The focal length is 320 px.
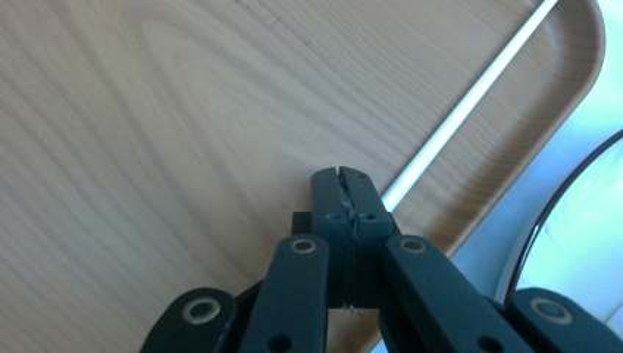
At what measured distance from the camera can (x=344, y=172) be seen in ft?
0.360

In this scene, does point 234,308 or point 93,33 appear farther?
point 93,33

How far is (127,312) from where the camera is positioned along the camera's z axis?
10.5cm

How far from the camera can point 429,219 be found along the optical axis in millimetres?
114

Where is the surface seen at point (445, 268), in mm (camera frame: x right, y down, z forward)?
(27, 18, 62)

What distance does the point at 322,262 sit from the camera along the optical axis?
65mm

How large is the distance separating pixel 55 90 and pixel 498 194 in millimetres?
157

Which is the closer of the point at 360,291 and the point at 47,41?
the point at 360,291

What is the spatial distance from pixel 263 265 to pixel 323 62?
0.249 feet

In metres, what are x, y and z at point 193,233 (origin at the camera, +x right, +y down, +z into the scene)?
(-0.040, 0.020, 0.109)

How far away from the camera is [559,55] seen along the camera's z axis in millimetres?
122

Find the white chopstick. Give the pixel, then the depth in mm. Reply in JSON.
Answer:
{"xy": [470, 103], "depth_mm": 116}

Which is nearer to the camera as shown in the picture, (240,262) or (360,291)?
(360,291)

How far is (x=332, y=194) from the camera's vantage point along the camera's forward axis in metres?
0.085

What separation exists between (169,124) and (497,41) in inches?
4.99

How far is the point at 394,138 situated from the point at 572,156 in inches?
2.88

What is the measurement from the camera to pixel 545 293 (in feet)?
0.193

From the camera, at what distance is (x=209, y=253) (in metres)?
0.109
